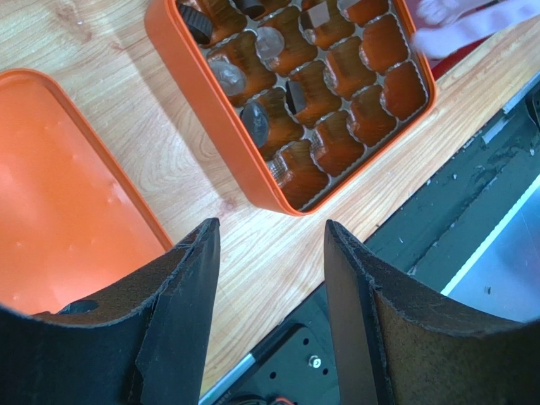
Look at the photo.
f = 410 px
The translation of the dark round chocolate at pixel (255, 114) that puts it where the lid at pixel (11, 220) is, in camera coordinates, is 15 cm left, 7 cm down and 5 cm back.
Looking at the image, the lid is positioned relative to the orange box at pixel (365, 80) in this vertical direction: down.
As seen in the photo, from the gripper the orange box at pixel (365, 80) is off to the right.
